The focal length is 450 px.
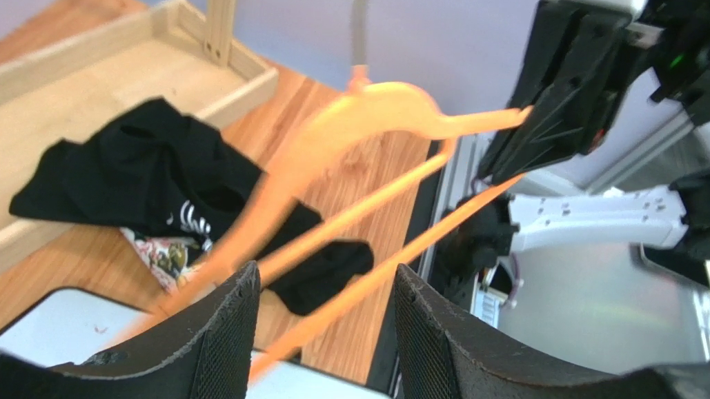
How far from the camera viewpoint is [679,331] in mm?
784

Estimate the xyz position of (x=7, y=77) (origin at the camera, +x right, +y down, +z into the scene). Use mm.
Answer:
(-485, -171, 598)

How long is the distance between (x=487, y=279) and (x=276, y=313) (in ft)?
1.10

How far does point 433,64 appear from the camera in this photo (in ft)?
2.67

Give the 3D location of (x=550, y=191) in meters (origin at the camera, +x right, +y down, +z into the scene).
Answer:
(0.371, -0.015, 0.878)

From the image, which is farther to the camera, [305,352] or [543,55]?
[305,352]

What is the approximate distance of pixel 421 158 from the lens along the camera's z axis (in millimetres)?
823

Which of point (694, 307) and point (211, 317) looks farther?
point (694, 307)

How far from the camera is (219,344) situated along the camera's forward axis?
89 millimetres

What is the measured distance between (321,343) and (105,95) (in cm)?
49.9

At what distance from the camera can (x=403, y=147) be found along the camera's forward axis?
2.703 feet

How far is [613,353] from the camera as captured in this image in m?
0.71

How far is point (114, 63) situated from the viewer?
714mm

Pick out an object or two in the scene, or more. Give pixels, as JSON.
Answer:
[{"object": "orange bars", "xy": [378, 118]}]

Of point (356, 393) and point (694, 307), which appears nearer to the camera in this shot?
point (356, 393)

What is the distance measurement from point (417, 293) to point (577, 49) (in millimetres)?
255

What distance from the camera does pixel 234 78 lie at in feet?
2.55

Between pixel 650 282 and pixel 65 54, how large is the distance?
104.9 cm
